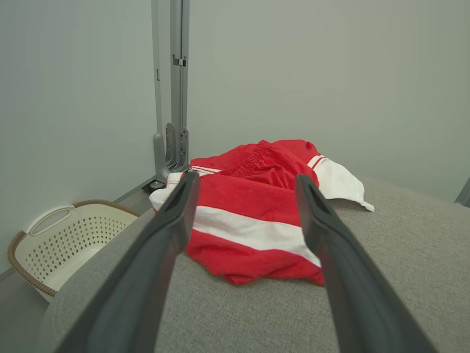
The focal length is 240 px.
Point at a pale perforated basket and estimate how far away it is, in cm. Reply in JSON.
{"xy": [69, 233], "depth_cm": 61.0}
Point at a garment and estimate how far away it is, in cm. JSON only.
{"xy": [247, 243], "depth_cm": 25.5}
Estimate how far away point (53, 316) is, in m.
0.208
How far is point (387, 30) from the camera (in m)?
0.546
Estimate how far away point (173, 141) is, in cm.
100.5
